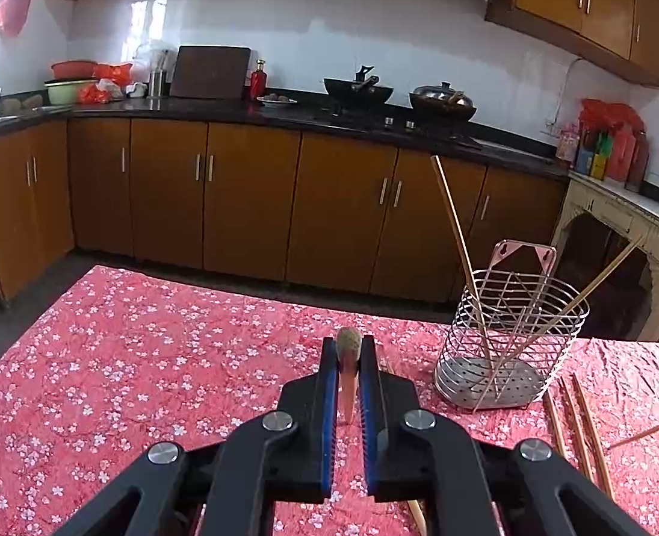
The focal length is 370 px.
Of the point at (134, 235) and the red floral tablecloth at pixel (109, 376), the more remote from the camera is the point at (134, 235).
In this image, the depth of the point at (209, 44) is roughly 1.67m.
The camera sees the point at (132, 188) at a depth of 1.46m.
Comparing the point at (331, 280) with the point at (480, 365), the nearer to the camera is the point at (480, 365).
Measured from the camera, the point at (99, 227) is 1.56m away.
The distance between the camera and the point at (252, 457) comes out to 0.07m.
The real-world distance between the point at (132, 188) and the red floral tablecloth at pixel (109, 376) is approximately 1.39m.
